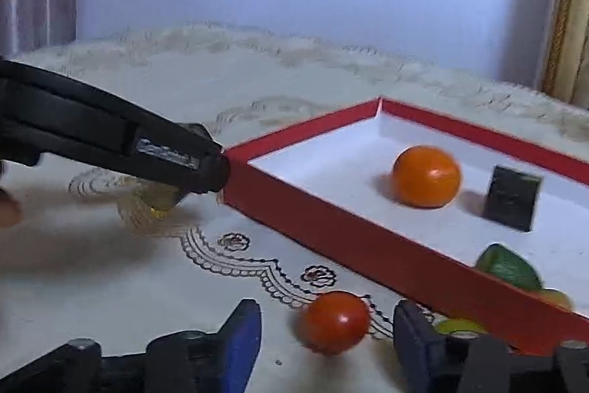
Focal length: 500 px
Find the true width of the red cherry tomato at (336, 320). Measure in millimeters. about 31 mm
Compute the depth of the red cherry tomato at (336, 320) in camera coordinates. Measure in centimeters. about 19.6 cm
